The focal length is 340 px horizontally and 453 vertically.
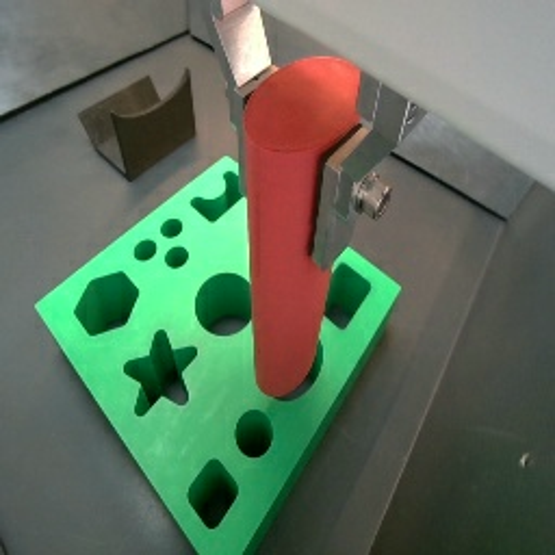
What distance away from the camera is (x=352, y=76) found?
13.5 cm

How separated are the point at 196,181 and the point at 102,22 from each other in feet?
1.397

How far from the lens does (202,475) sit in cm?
23.2

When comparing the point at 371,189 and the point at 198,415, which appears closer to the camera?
the point at 371,189

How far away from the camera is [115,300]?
1.077 ft

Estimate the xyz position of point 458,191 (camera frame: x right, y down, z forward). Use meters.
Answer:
(0.259, -0.091, 0.465)

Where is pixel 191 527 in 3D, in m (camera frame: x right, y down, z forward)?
(-0.049, 0.116, 0.210)

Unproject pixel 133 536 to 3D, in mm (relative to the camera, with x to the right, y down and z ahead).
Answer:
(-103, 144, 250)

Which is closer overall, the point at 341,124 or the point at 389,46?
the point at 389,46

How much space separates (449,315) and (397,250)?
0.082 m

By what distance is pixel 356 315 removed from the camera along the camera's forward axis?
29.6 cm

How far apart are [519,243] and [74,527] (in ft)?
1.477

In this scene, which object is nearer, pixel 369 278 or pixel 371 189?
pixel 371 189

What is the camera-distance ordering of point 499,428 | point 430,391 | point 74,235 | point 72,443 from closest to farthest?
point 499,428
point 72,443
point 430,391
point 74,235

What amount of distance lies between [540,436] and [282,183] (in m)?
0.171

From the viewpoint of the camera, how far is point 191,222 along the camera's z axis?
347 mm

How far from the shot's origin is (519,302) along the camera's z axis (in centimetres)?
28.0

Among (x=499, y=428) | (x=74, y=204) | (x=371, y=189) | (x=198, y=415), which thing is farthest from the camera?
(x=74, y=204)

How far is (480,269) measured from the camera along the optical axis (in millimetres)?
398

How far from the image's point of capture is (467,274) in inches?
15.49

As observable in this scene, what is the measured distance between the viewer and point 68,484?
0.873 feet

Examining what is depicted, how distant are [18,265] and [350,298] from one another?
36.4 cm

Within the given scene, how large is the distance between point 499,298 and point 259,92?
11.81 inches
